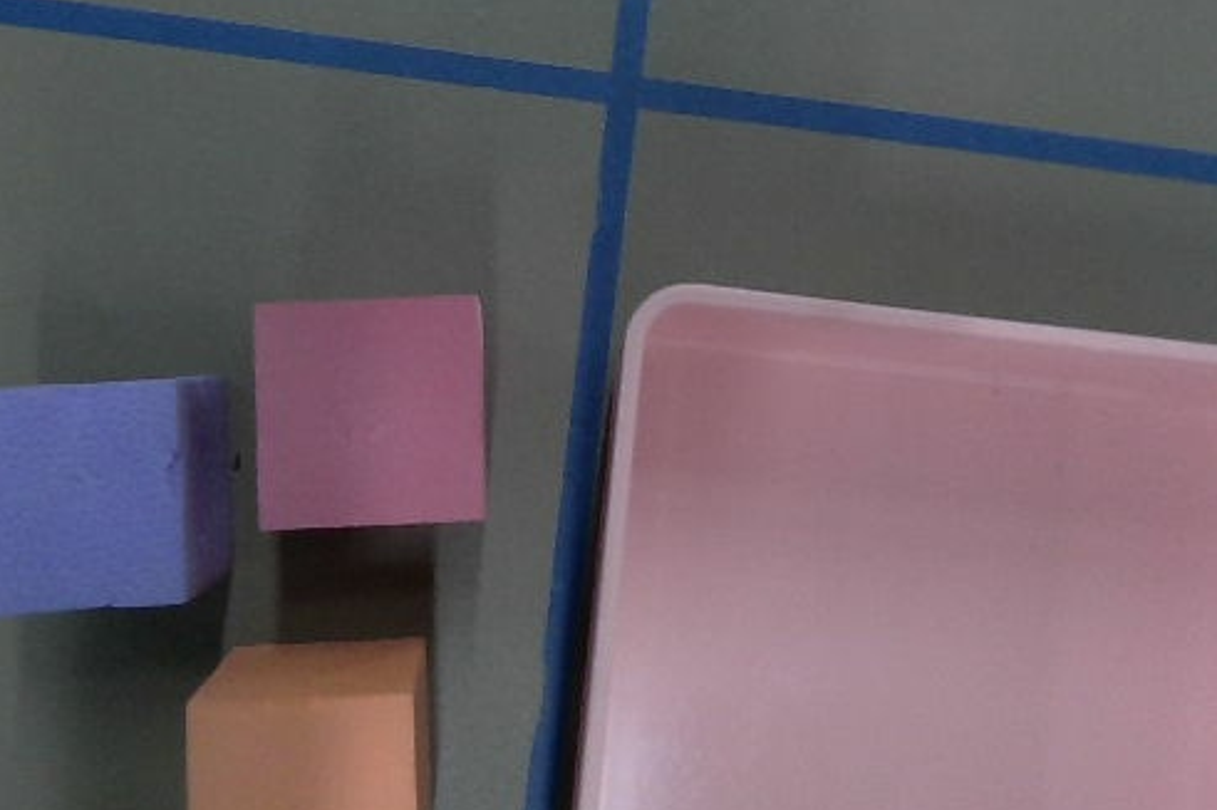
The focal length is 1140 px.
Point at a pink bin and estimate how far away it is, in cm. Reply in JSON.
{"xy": [960, 625], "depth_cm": 36.6}
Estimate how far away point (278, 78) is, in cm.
36.8
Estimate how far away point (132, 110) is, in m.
0.366
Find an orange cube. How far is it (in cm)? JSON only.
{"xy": [303, 731], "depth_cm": 29.7}
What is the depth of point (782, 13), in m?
0.375
